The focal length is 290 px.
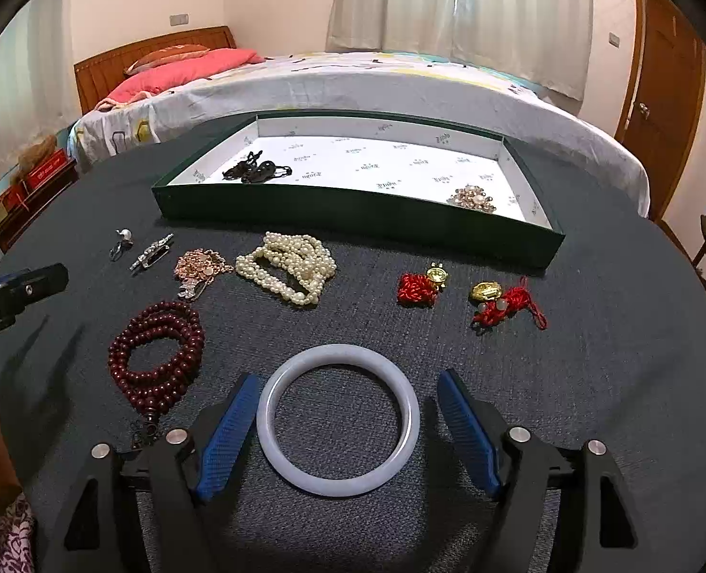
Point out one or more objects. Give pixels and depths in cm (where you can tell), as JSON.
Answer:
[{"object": "shallow green tray", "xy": [354, 214], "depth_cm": 18.9}, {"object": "sparkling clip", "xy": [151, 252], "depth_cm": 18.5}, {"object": "rose-gold chain", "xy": [199, 267]}, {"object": "ring", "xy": [121, 243]}, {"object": "pale bangle", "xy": [292, 463]}, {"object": "bed", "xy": [344, 81], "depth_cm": 49.7}]

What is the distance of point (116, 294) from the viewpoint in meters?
0.17

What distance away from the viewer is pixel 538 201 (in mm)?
204

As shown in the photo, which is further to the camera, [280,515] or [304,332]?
[304,332]

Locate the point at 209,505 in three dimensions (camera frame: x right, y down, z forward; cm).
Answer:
(-6.0, 9.2, 8.6)

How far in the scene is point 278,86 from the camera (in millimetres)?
534

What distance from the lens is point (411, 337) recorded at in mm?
147

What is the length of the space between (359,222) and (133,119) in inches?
39.82

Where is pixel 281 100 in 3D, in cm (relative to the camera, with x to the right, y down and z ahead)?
(-15.6, -42.0, 54.6)

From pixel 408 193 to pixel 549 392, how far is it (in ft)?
0.63

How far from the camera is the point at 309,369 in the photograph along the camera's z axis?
5.20 inches

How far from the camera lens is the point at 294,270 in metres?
0.16

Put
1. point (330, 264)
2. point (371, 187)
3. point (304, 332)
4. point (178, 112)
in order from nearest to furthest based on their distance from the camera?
point (304, 332)
point (330, 264)
point (371, 187)
point (178, 112)

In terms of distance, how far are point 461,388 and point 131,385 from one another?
0.16 meters

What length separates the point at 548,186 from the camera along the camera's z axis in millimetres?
296

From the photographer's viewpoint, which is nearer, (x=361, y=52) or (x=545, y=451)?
(x=545, y=451)

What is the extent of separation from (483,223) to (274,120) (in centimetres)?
31.2

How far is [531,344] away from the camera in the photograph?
0.466 feet
